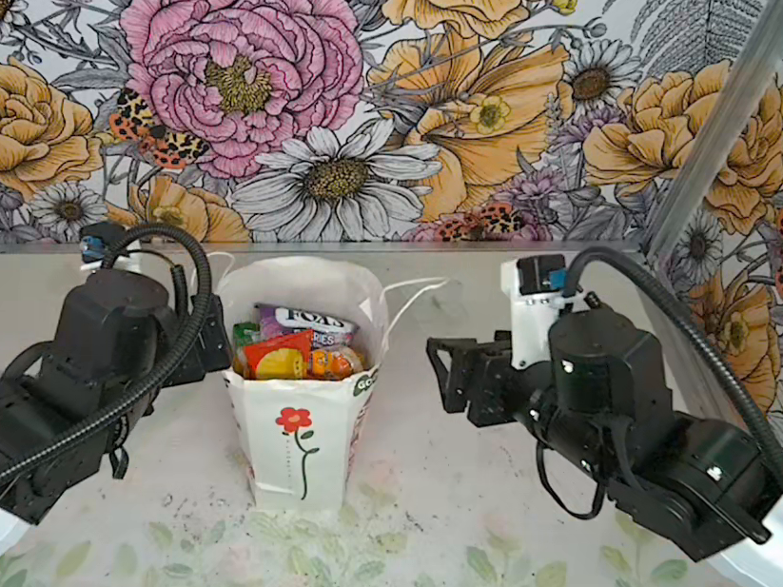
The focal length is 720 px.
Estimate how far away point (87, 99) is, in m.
1.043
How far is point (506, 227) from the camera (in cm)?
126.3
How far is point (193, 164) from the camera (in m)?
1.135
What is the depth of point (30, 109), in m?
1.057
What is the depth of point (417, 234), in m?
1.266
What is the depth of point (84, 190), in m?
1.179
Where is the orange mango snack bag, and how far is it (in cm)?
(324, 363), 82.6 cm
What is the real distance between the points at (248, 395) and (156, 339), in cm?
27.1
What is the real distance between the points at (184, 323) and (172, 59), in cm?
55.5
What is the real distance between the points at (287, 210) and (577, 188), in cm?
47.9
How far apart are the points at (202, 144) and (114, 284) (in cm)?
66.2
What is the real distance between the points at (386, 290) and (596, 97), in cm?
51.7
